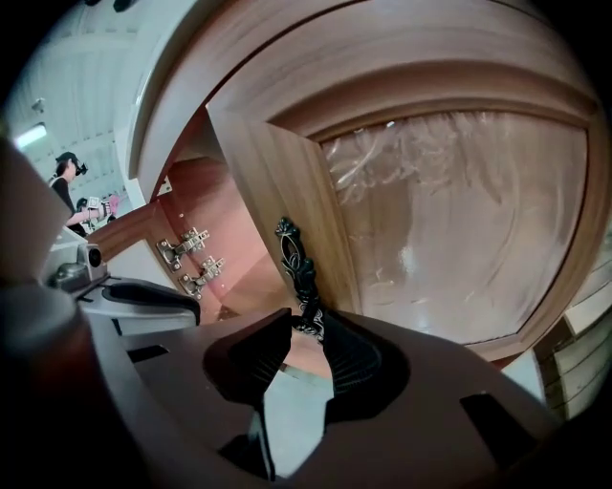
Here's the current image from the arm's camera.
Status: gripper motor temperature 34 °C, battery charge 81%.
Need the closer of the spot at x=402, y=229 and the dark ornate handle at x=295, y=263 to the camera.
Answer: spot at x=402, y=229
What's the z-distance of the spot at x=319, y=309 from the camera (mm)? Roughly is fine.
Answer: 101
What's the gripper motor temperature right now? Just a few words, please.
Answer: 34 °C
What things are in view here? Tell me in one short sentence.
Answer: I can see a wooden cabinet with an open door, metal hinges, an ornate handle, black gripper fingers, a ceiling light and a person.
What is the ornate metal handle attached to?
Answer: The wooden cabinet door
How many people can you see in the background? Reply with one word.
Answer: One
